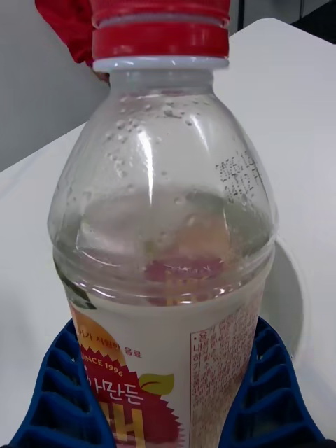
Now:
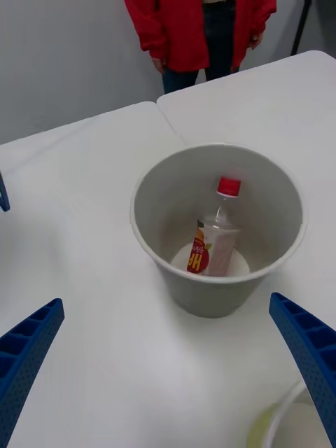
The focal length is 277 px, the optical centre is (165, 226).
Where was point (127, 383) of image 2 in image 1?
out of view
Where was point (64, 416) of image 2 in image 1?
out of view
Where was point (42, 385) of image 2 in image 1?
out of view
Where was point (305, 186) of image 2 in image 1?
[286, 192]
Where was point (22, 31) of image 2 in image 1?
out of view
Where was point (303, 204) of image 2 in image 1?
[296, 276]
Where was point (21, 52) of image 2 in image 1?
out of view
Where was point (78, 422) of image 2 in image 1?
out of view
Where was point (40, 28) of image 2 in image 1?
out of view
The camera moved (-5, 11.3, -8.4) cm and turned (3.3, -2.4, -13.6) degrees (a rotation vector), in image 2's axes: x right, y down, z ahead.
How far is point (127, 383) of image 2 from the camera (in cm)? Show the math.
In image 1: out of view, so can't triangulate
Estimated depth ~ 42.7 cm
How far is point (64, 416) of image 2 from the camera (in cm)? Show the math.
In image 1: out of view, so can't triangulate
Estimated depth ~ 40.9 cm
